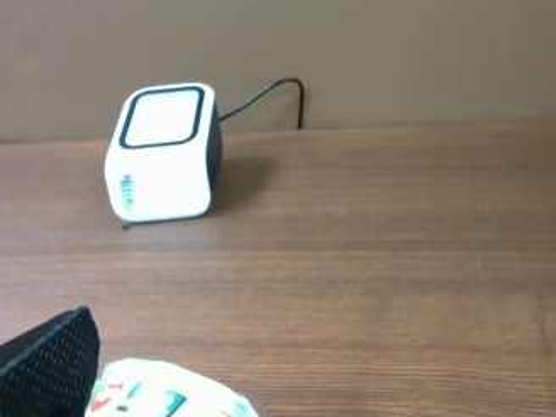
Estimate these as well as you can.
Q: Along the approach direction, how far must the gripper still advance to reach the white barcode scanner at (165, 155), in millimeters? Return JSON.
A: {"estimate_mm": 350}
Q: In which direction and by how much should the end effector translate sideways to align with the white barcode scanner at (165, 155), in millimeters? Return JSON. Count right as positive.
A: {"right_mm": -171}
